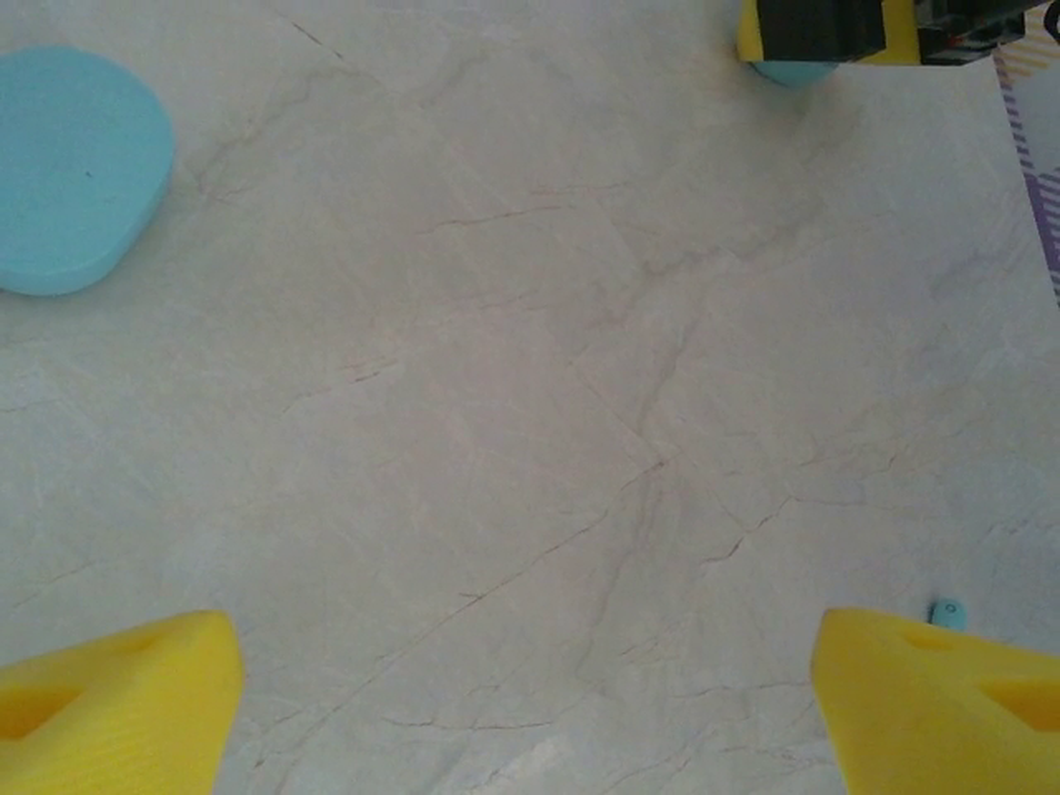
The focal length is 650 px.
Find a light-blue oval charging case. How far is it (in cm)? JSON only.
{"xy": [86, 133], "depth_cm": 15.1}
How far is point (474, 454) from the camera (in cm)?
22.0
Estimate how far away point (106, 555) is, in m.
0.161
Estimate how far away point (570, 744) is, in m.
0.221
